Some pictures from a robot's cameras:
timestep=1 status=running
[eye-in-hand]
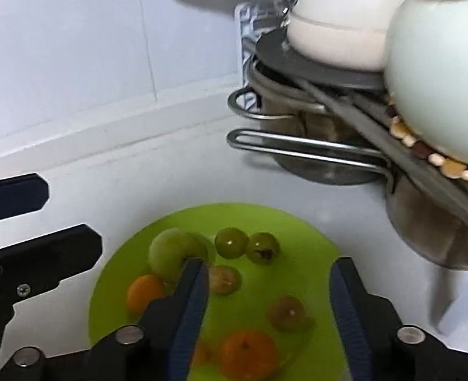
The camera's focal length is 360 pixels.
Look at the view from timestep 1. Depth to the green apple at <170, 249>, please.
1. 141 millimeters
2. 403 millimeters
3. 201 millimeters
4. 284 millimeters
4
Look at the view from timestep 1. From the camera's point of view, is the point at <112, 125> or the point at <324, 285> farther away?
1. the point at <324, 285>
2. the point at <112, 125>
2
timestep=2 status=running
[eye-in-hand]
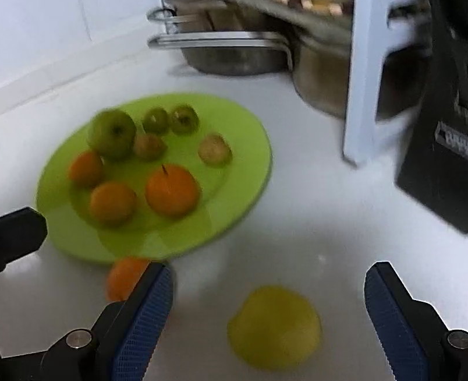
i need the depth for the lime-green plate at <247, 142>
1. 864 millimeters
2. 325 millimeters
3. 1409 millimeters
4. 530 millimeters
2
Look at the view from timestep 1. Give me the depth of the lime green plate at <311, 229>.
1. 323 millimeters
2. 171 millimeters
1
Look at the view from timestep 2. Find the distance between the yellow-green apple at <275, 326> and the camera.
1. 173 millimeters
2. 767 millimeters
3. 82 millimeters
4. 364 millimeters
1
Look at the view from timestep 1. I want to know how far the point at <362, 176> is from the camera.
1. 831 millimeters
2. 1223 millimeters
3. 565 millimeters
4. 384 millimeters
4
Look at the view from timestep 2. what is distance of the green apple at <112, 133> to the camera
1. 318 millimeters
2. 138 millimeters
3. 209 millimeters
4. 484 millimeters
1
